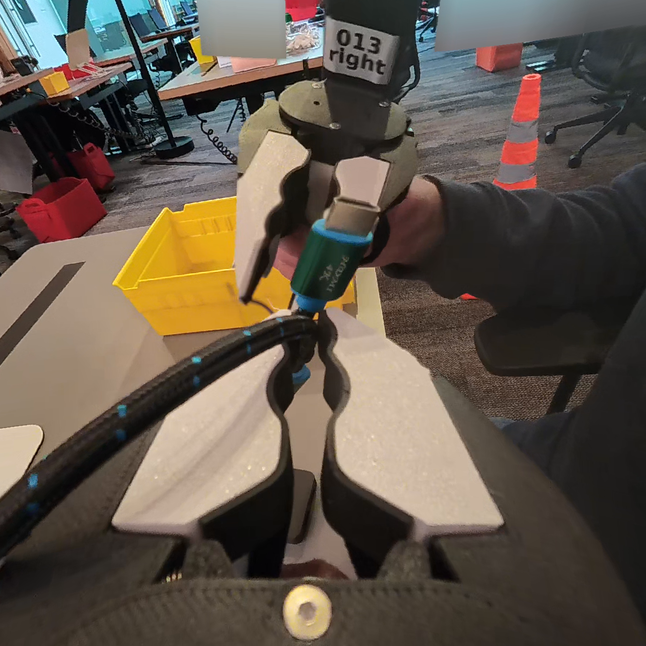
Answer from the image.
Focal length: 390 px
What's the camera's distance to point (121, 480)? 67 millimeters
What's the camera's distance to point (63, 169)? 3114 millimeters
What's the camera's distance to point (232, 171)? 3146 millimeters
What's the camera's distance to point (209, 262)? 675 millimeters
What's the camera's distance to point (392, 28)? 203 millimeters
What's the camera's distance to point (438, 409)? 85 millimeters
